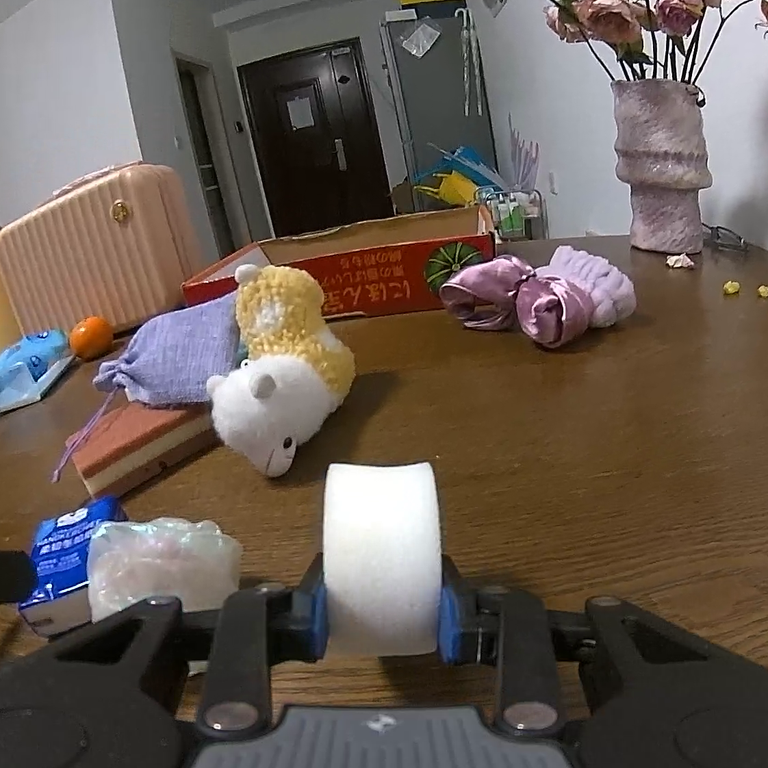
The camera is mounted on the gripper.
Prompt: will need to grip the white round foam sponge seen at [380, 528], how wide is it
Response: ~2.7 centimeters

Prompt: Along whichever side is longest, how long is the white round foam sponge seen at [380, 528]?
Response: ~4.8 centimeters

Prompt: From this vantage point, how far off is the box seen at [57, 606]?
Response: ~19.2 centimeters

